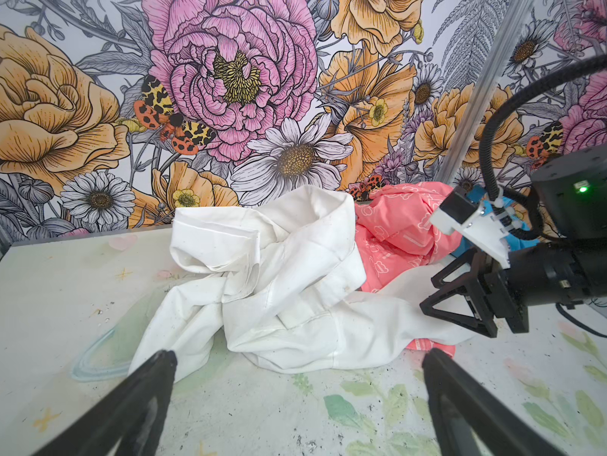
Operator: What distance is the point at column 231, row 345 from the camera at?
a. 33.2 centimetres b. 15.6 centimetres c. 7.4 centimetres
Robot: a.
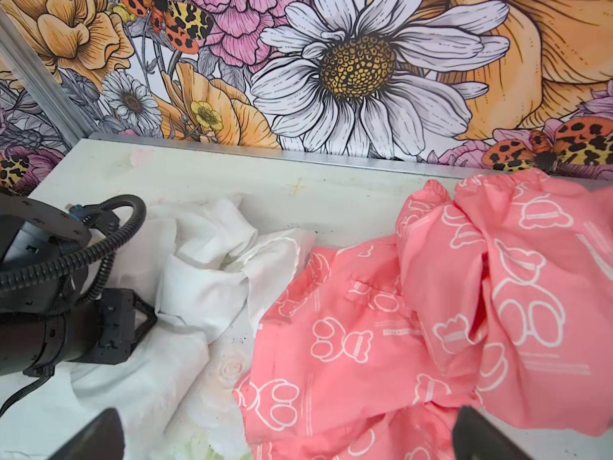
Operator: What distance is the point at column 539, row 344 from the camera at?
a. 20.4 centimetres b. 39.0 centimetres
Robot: a.
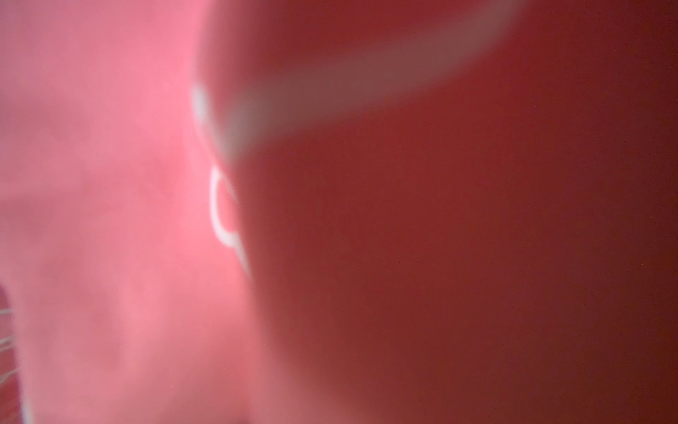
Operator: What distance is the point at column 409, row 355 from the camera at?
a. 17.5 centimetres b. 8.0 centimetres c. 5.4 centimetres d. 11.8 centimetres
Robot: b.
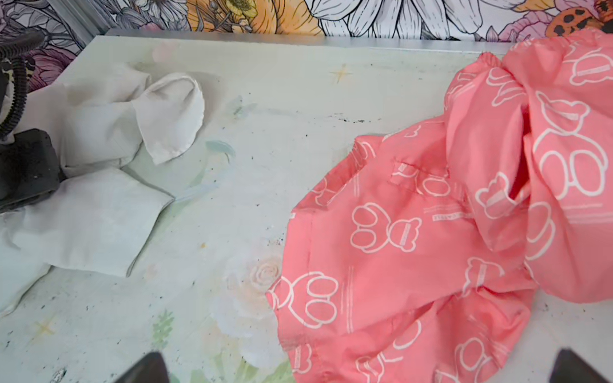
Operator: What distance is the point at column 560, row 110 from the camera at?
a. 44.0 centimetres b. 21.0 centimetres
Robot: b.
